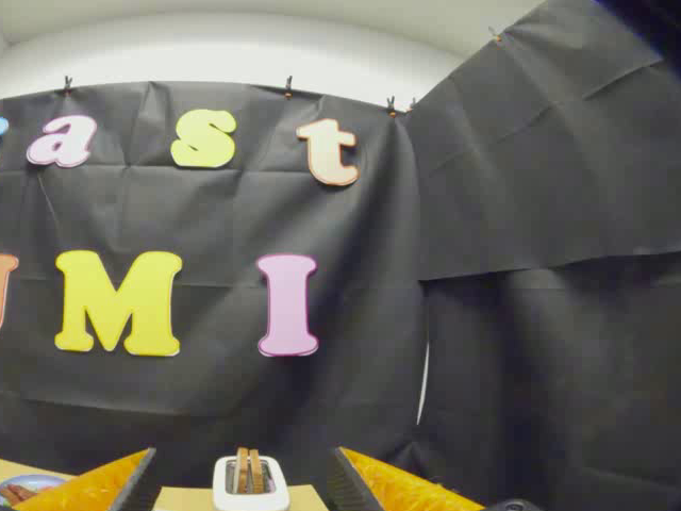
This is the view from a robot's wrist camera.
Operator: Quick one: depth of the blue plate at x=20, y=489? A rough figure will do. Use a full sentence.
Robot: Along the camera's viewing axis, the blue plate at x=20, y=489 is 29 centimeters out.
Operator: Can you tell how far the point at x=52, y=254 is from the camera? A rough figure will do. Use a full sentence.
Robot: The camera depth at the point at x=52, y=254 is 69 centimeters.
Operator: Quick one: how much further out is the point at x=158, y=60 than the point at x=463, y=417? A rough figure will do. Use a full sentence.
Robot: With the point at x=463, y=417 set to zero depth, the point at x=158, y=60 sits at 22 centimeters.
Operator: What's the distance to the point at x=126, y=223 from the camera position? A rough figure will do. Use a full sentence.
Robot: The camera depth at the point at x=126, y=223 is 80 centimeters.
